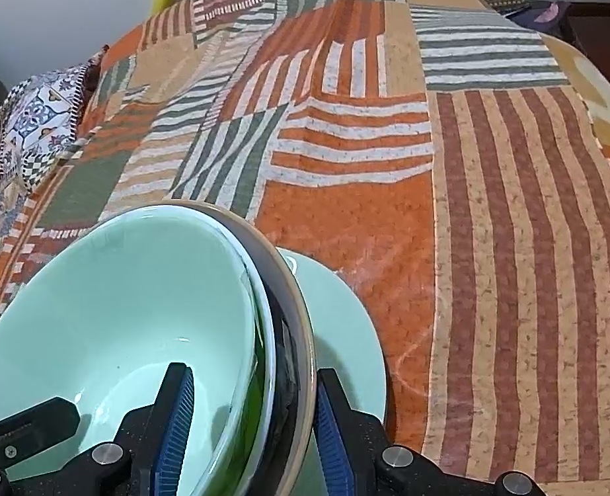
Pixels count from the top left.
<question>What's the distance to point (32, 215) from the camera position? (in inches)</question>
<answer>16.2 inches or so.</answer>
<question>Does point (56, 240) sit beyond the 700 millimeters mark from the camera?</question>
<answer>No</answer>
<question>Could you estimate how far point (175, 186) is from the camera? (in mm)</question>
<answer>It's 339 millimeters away.</answer>
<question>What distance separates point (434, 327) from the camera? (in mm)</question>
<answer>187 millimeters from the camera.</answer>
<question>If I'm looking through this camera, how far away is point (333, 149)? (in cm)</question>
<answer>It's about 29.5 centimeters away.</answer>
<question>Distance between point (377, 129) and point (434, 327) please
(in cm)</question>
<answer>It comes to 16.9 centimeters.</answer>
